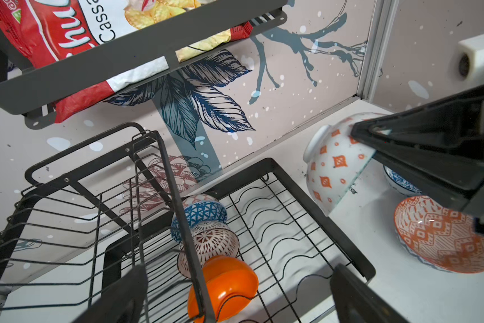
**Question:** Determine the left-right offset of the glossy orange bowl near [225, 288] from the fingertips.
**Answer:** 1.8 cm left

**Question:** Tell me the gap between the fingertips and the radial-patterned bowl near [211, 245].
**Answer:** 24.6 cm

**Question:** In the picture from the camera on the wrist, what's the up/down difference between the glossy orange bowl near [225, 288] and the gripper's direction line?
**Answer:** 22.4 cm down

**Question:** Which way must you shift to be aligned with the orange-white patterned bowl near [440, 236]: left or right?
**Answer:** right

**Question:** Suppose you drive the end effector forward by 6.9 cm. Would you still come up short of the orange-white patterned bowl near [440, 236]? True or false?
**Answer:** true

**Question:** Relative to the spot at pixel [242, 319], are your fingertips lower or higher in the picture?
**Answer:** higher

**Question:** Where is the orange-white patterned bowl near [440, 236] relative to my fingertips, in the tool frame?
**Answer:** 35.1 cm right, 15.9 cm down, 17.1 cm forward

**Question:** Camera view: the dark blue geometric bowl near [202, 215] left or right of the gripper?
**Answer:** left

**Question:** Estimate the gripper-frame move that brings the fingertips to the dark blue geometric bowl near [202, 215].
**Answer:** 6.3 cm left, 15.3 cm down, 21.8 cm forward

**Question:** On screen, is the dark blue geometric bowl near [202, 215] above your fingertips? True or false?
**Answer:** true

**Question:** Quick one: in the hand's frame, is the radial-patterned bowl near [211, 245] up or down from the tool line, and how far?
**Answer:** 17.2 cm down

